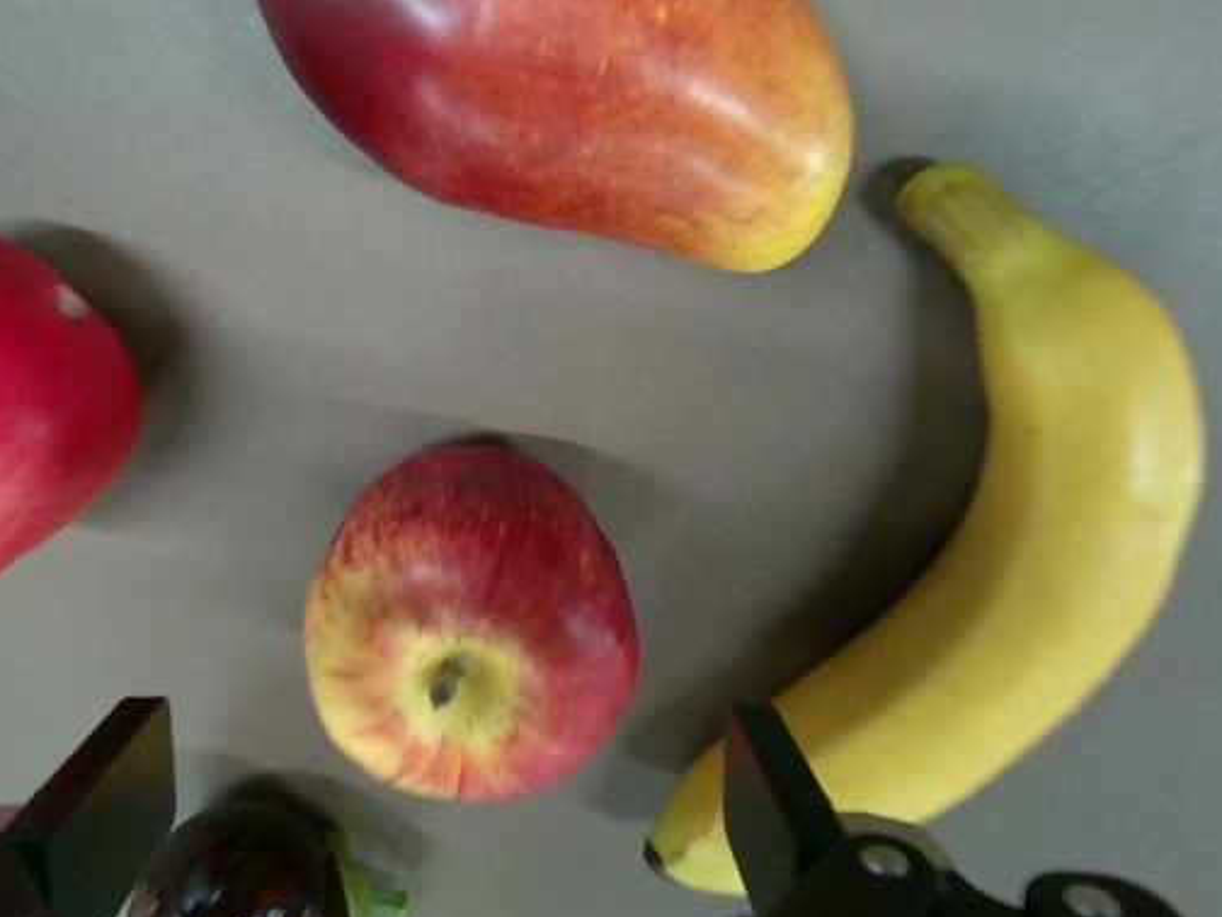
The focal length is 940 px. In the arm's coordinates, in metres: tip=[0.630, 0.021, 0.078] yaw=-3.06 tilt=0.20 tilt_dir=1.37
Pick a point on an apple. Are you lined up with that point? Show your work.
Apple: at (469, 614)
Spot straight below the gripper: (462, 671)
Error right in the image ~ 0.002 m
Error up in the image ~ 0.014 m
Image right, in the arm's axes = (cos(yaw), sin(yaw)) = (cos(-3.06), sin(-3.06)) = (-0.997, -0.082)
Image up, in the arm's axes = (-sin(yaw), cos(yaw)) = (0.082, -0.997)
Move = error right * image right + error up * image up = 0.002 * (-0.997, -0.082) + 0.014 * (0.082, -0.997) = (-0.001, -0.014) m
Goal = tip + move = (0.630, 0.021) + (-0.001, -0.014) = (0.629, 0.007) m
Distance to move = sqrt((-0.001)**2 + (-0.014)**2) = 0.014 m
Lined up (within 0.02 m)? 0.014 < 0.02, so yes
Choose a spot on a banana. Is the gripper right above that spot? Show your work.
Banana: at (1051, 578)
Spot straight below the gripper: (462, 671)
Error right in the image ~ 0.126 m
Error up in the image ~ 0.008 m
Image right, in the arm's axes = (cos(yaw), sin(yaw)) = (cos(-3.06), sin(-3.06)) = (-0.997, -0.082)
Image up, in the arm's axes = (-sin(yaw), cos(yaw)) = (0.082, -0.997)
Move = error right * image right + error up * image up = 0.126 * (-0.997, -0.082) + 0.008 * (0.082, -0.997) = (-0.125, -0.018) m
Goal = tip + move = (0.630, 0.021) + (-0.125, -0.018) = (0.505, 0.003) m
Distance to move = sqrt((-0.125)**2 + (-0.018)**2) = 0.126 m
Lined up (within 0.02 m)? 0.126 >= 0.02, so no
